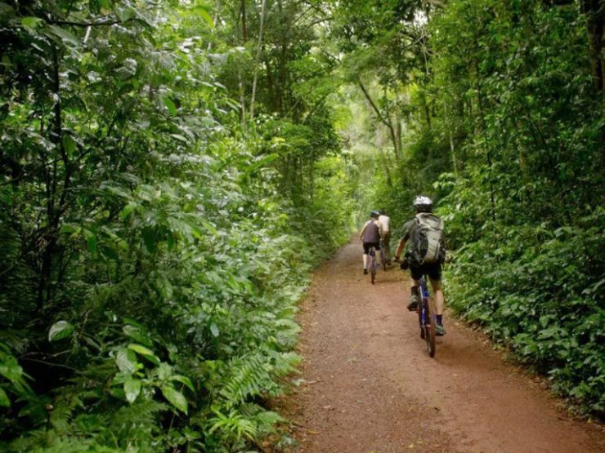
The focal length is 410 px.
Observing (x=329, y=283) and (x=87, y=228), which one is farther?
(x=329, y=283)

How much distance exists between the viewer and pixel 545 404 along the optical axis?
481 cm

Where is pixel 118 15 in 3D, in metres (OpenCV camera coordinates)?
(-1.11, -1.29, 2.51)

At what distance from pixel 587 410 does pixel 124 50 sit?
560cm

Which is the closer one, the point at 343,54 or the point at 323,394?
the point at 323,394

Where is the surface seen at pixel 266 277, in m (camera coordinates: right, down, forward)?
(-0.76, 1.08, 8.79)

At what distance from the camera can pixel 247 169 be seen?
290 inches

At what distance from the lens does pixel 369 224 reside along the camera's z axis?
1363cm

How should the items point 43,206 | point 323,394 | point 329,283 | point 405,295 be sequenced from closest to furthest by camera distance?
point 43,206 → point 323,394 → point 405,295 → point 329,283

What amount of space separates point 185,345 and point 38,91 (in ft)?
8.42

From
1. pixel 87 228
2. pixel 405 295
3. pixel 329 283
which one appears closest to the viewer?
pixel 87 228

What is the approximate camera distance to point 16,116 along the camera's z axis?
3.61 meters

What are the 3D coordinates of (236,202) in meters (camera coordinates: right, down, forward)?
(-0.81, -0.29, 5.10)

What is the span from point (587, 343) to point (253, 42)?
13.3 metres

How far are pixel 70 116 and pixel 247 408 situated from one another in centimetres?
329

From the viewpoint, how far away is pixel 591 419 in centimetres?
434

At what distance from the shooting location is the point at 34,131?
10.3ft

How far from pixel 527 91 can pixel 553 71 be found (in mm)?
496

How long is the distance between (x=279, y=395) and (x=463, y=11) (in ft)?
30.6

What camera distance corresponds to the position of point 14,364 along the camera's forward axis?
1.92 meters

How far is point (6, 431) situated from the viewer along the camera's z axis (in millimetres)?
2417

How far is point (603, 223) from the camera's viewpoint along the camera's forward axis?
6.14 m
